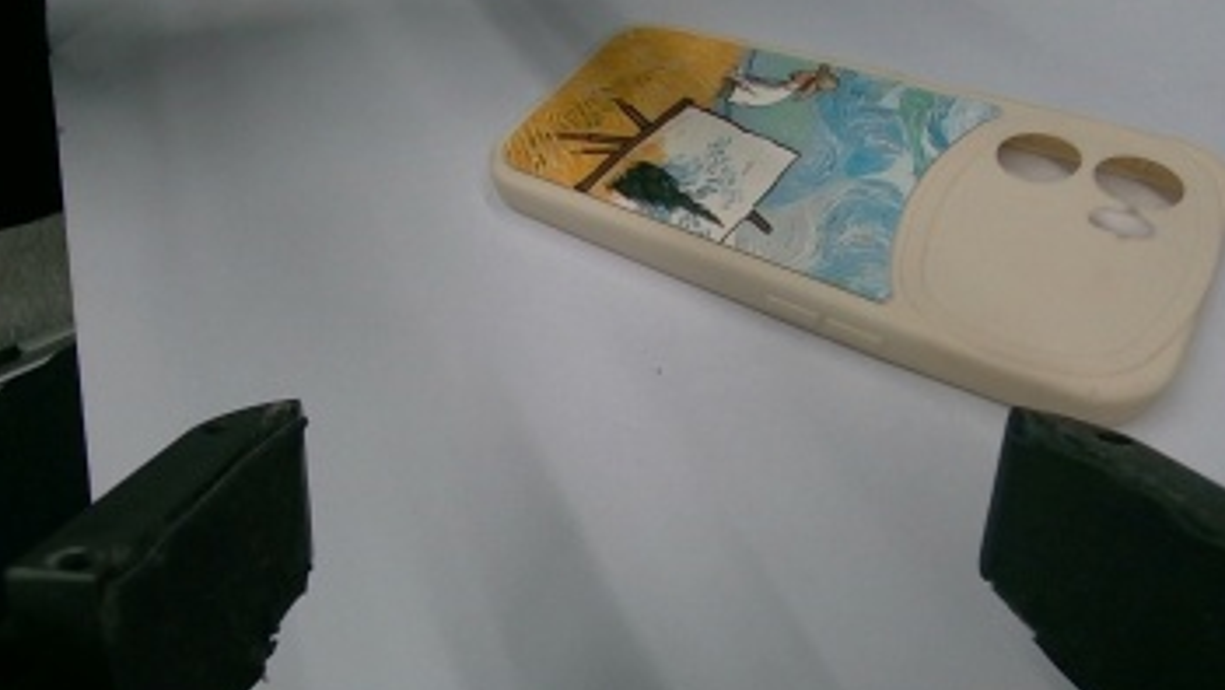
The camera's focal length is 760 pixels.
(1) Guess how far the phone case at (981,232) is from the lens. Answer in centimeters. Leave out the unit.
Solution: 16.8
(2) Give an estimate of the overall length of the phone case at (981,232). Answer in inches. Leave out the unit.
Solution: 6.4
